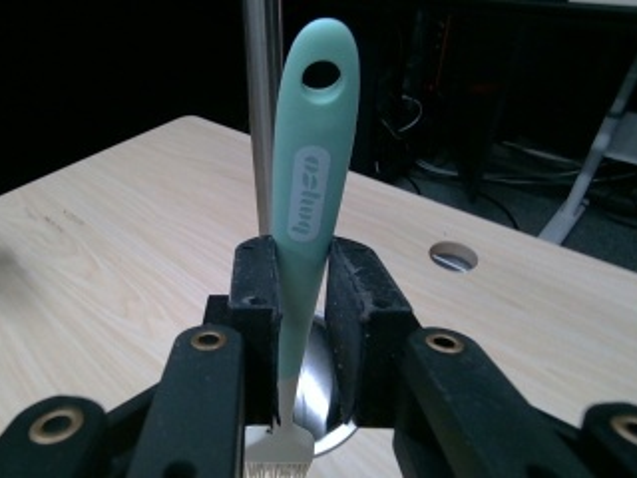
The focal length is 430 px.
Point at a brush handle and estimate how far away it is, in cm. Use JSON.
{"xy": [315, 110], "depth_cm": 8.3}
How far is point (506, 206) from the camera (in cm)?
144.0
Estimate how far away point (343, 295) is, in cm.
8.9
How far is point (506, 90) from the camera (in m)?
1.101
